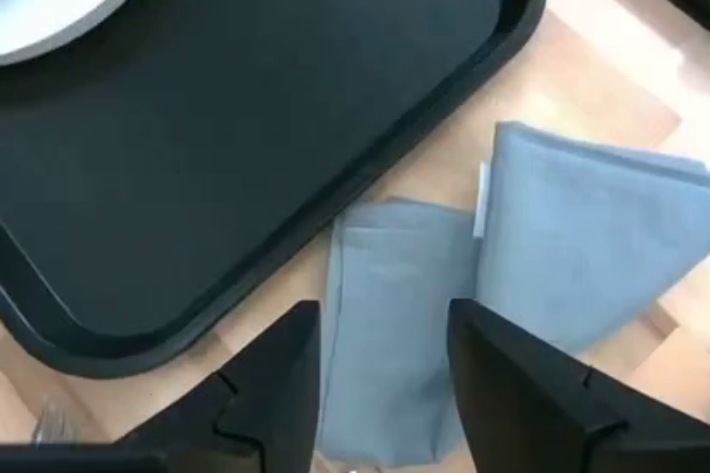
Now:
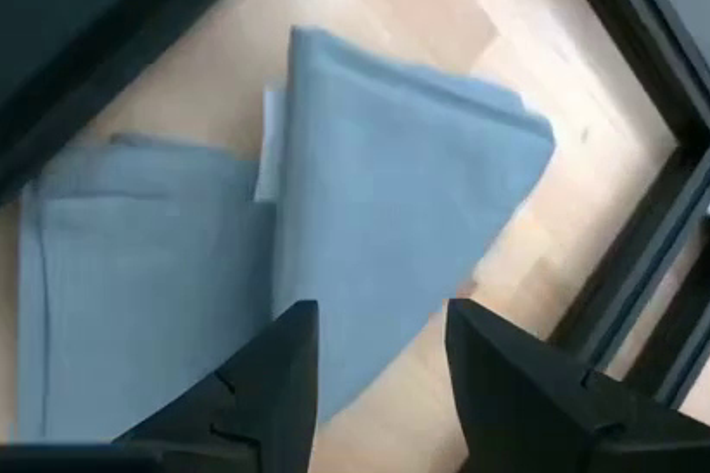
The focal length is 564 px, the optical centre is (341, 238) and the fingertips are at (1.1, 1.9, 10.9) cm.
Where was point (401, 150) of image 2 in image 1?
[579, 198]
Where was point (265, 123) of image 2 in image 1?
[479, 184]
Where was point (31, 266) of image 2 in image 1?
[335, 268]
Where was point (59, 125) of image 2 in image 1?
[357, 183]
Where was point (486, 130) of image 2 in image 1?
[661, 185]
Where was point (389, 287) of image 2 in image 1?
[572, 299]
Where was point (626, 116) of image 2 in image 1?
out of view
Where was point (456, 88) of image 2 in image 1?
[632, 156]
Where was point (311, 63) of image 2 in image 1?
[507, 141]
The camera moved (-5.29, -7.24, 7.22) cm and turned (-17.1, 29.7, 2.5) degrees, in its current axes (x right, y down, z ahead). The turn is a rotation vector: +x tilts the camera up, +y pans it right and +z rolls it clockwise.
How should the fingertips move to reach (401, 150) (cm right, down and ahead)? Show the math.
Same point in image 1: (579, 198)
Lens distortion: small
With the camera's turn undone = (579, 198) rotated by (17.1, -29.7, -2.5) degrees = (271, 22)
Parallax in x = 271 - 401 = -130 px
Pixels from centre = 271 - 341 = -70 px
Depth = (focal length · move right - pixels from centre · move ahead) / parallax = (564 · (-5.29) - (-70) · 7.22) / (-130) = (-2983.56 - (-505.4)) / (-130) = -2478.16 / (-130) = 19.1 cm
Right of the camera = (x - centre x) · depth / focal length = (401 - 341) · 19.1 / 564 = 2.0 cm
Down from the camera = (y - centre y) · depth / focal length = (150 - 238) · 19.1 / 564 = -3.0 cm
Offset = (right, down, depth) - fingertips = (2.0, -3.0, 19.1) - (1.1, 1.9, 10.9) = (0.9, -4.9, 8.2) cm
If I closed now, would that point be between the fingertips? no
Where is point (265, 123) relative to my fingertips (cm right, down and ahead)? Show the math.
Same point in image 1: (479, 184)
Lens distortion: small
With the camera's turn undone = (479, 184) rotated by (17.1, -29.7, -2.5) degrees = (170, -2)
Parallax in y = -2 - 123 = -125 px
Pixels from centre = -2 - 238 = -240 px
Depth = (focal length · move down - pixels from centre · move ahead) / parallax = (564 · (-7.24) - (-240) · 7.22) / (-125) = (-4083.36 - (-1732.8)) / (-125) = -2350.56 / (-125) = 18.8 cm
Right of the camera = (x - centre x) · depth / focal length = (265 - 341) · 18.8 / 564 = -2.5 cm
Down from the camera = (y - centre y) · depth / focal length = (123 - 238) · 18.8 / 564 = -3.8 cm
Offset = (right, down, depth) - fingertips = (-2.5, -3.8, 18.8) - (1.1, 1.9, 10.9) = (-3.6, -5.7, 7.9) cm
If I closed now, would that point be between the fingertips? no
